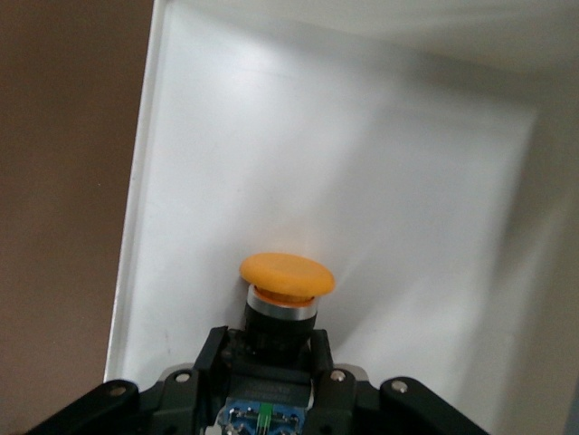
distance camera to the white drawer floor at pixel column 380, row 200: 15.9 cm
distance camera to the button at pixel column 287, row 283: 12.7 cm
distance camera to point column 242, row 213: 15.6 cm
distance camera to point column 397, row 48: 14.8 cm
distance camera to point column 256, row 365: 12.7 cm
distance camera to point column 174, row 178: 14.9 cm
